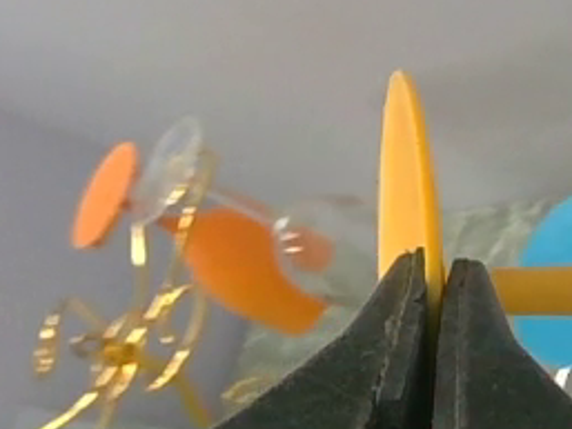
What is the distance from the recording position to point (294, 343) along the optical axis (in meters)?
1.058

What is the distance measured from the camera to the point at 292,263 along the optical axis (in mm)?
613

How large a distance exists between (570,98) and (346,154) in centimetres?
28.2

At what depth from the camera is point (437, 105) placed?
73.9 cm

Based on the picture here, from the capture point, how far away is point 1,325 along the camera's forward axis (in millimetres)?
1065

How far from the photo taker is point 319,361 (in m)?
0.102

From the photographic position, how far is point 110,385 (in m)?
0.585

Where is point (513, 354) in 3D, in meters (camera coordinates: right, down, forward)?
(0.024, 0.015, 0.100)

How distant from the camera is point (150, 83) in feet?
2.927

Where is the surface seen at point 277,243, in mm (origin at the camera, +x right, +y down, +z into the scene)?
(-3, 17, 613)

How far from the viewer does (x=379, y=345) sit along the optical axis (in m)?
0.105

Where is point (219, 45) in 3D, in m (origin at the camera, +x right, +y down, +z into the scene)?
(-0.049, -0.132, 0.771)

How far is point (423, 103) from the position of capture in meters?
0.740
